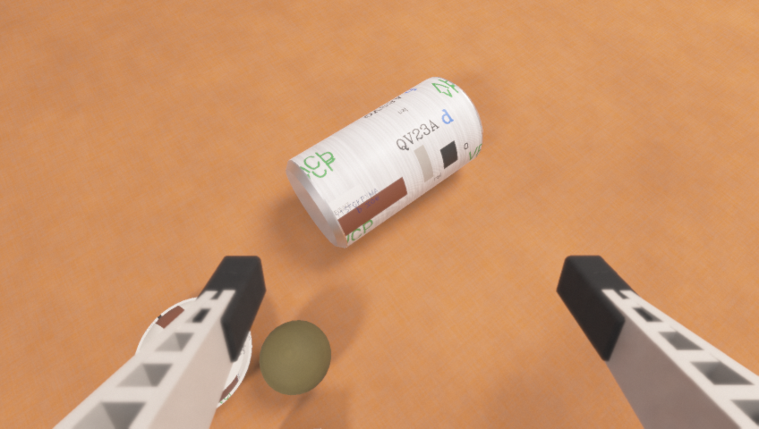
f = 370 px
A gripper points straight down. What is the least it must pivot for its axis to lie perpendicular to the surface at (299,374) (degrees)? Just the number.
37
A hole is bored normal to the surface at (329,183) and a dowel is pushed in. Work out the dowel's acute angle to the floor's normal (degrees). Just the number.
16
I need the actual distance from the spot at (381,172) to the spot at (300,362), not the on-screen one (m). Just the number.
0.11
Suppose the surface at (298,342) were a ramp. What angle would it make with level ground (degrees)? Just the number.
21
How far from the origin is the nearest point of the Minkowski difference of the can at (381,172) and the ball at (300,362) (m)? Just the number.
0.05
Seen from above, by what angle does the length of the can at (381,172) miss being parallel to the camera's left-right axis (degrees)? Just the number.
37
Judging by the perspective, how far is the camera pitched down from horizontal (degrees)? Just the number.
65
